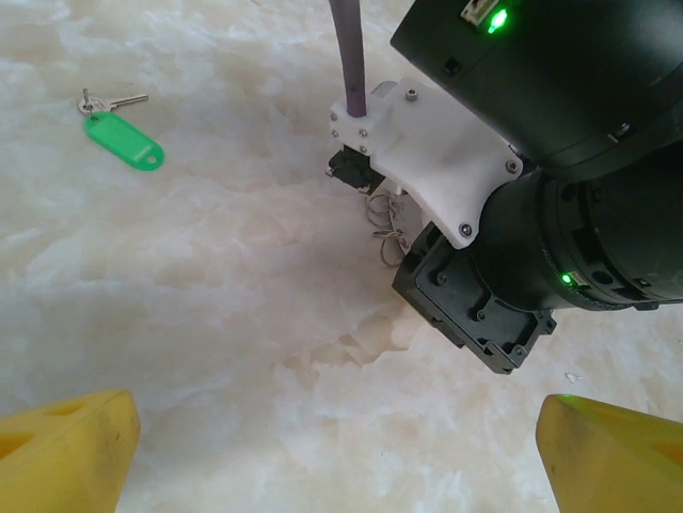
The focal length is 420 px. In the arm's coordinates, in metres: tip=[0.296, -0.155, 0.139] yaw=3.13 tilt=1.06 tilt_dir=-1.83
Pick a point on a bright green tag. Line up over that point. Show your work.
Bright green tag: pixel (124, 141)
Going straight down, the gripper lands at: (228, 465)
Gap right in the image ~ -0.086 m
Gap up in the image ~ 0.168 m
Image right, in the arm's axes = (cos(yaw), sin(yaw)) = (cos(3.13), sin(3.13)) = (-1.000, 0.012)
Image up, in the arm's axes = (-sin(yaw), cos(yaw)) = (-0.012, -1.000)
Move = gap right * image right + gap up * image up = -0.086 * (-1.000, 0.012) + 0.168 * (-0.012, -1.000) = (0.084, -0.169) m
Goal = tip + move = (0.296, -0.155) + (0.084, -0.169) = (0.380, -0.324) m
Distance to move = sqrt(0.084**2 + (-0.169)**2) = 0.189 m
Lined up already (within 0.02 m)? 0.189 >= 0.02, so no
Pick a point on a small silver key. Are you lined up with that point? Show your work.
Small silver key: pixel (107, 104)
Going straight down, the gripper lands at: (228, 465)
Gap right in the image ~ -0.102 m
Gap up in the image ~ 0.197 m
Image right, in the arm's axes = (cos(yaw), sin(yaw)) = (cos(3.13), sin(3.13)) = (-1.000, 0.012)
Image up, in the arm's axes = (-sin(yaw), cos(yaw)) = (-0.012, -1.000)
Move = gap right * image right + gap up * image up = -0.102 * (-1.000, 0.012) + 0.197 * (-0.012, -1.000) = (0.100, -0.198) m
Goal = tip + move = (0.296, -0.155) + (0.100, -0.198) = (0.396, -0.353) m
Distance to move = sqrt(0.100**2 + (-0.198)**2) = 0.222 m
Lined up (within 0.02 m)? 0.222 >= 0.02, so no
